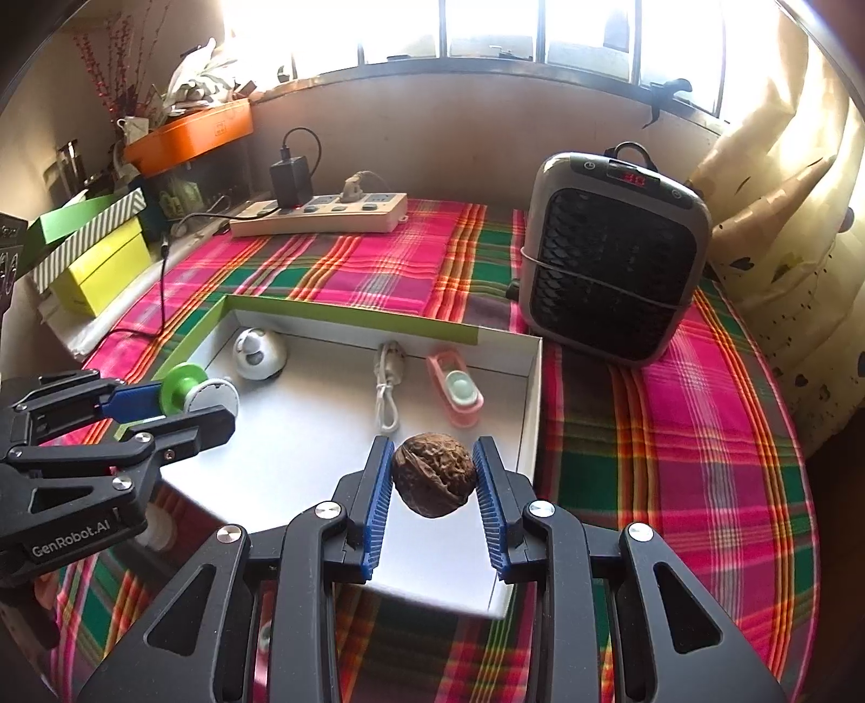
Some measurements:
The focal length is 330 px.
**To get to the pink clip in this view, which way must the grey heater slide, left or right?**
left

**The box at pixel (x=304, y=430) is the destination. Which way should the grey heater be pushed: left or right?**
left

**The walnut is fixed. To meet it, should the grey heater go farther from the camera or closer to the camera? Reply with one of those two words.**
closer

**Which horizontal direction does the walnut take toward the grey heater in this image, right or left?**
right

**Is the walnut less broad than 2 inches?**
Yes.

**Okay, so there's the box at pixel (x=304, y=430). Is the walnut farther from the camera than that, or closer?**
closer

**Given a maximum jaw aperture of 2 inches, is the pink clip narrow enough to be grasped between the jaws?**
Yes.

